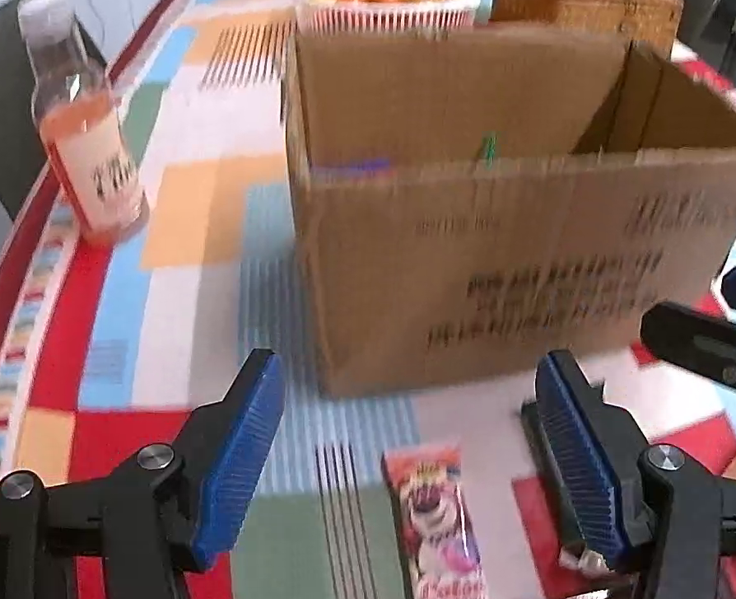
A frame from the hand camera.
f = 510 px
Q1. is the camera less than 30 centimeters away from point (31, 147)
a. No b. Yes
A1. a

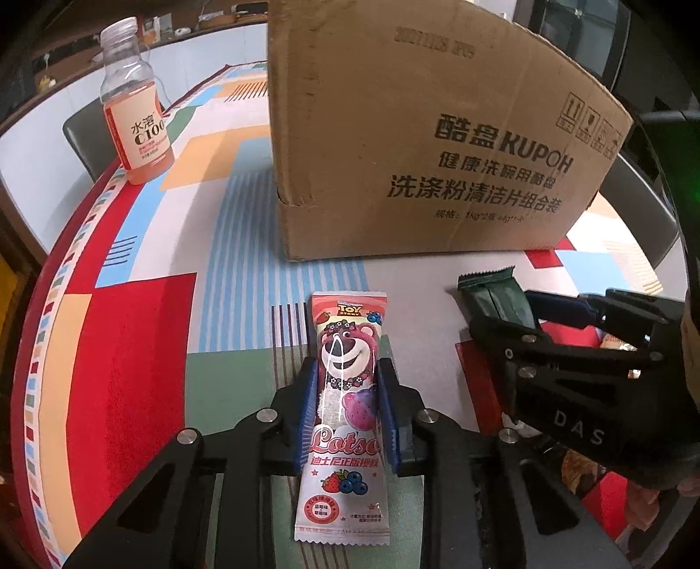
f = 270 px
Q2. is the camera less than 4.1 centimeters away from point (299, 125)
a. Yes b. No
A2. b

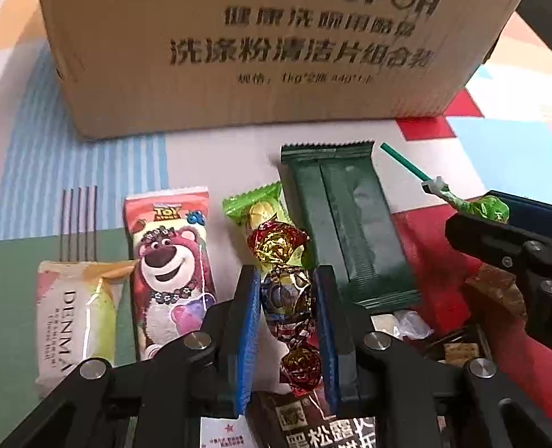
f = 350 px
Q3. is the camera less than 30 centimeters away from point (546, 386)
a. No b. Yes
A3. b

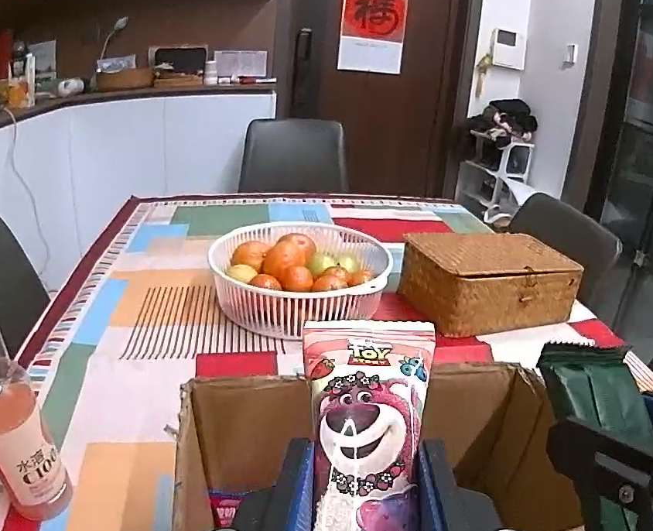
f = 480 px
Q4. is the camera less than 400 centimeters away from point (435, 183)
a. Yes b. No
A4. a

